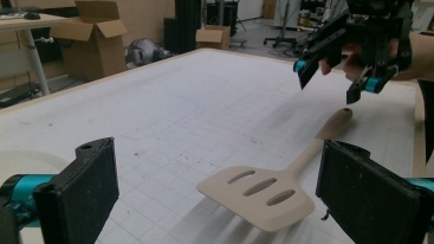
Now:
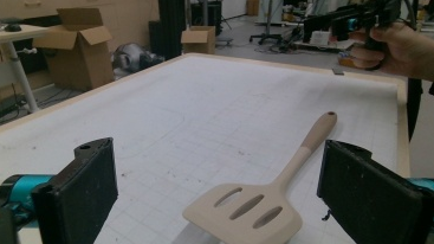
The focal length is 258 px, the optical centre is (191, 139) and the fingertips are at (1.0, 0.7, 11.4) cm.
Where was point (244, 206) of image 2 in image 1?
[257, 186]
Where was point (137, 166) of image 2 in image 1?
[150, 147]
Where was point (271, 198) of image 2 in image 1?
[284, 182]
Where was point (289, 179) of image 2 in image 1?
[302, 168]
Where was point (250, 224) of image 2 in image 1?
[263, 201]
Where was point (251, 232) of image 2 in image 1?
[265, 208]
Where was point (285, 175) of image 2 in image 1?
[298, 164]
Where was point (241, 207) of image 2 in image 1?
[254, 187]
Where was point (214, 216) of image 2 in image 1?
[228, 191]
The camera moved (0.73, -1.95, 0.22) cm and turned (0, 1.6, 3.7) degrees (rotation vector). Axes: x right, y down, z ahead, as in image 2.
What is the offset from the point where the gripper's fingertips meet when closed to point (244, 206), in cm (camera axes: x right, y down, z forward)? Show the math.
Match in image 1: (257, 186)
Lens distortion: small
Corrected for the turn = (257, 186) rotated by (0, -1.6, -3.7) degrees = (252, 182)
Parallax in y = 182 − 206 = -24 px
Pixels from centre = 182 − 139 = 43 px
Depth = (focal length × move down − pixels from centre × move ahead) ÷ parallax = (258 × (-1.95) − 43 × 0.22) ÷ (-24) = (-503.1 − 9.46) ÷ (-24) = -512.56 ÷ (-24) = 21.4 cm
Right of the camera = (x − centre x) × depth ÷ focal length = (244 − 191) × 21.4 ÷ 258 = 4.4 cm
Down from the camera = (y − centre y) × depth ÷ focal length = (206 − 139) × 21.4 ÷ 258 = 5.6 cm
From the fingertips = (right, down, depth) − fingertips = (4.4, 5.6, 21.4) − (1.0, 0.7, 11.4) = (3.4, 4.9, 10.0) cm
Would closing now pinch that exact spot? no
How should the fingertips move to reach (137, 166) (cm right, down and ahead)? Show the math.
Match in image 1: (150, 147)
Lens distortion: small
Corrected for the turn = (150, 147) rotated by (0, -1.6, -3.7) degrees = (143, 150)
Parallax in y = 150 − 166 = -16 px
Pixels from centre = 150 − 139 = 11 px
Depth = (focal length × move down − pixels from centre × move ahead) ÷ parallax = (258 × (-1.95) − 11 × 0.22) ÷ (-16) = (-503.1 − 2.42) ÷ (-16) = -505.52 ÷ (-16) = 31.6 cm
Right of the camera = (x − centre x) × depth ÷ focal length = (137 − 191) × 31.6 ÷ 258 = -6.6 cm
Down from the camera = (y − centre y) × depth ÷ focal length = (166 − 139) × 31.6 ÷ 258 = 3.3 cm
From the fingertips = (right, down, depth) − fingertips = (-6.6, 3.3, 31.6) − (1.0, 0.7, 11.4) = (-7.6, 2.6, 20.2) cm
Would closing now pinch that exact spot? no
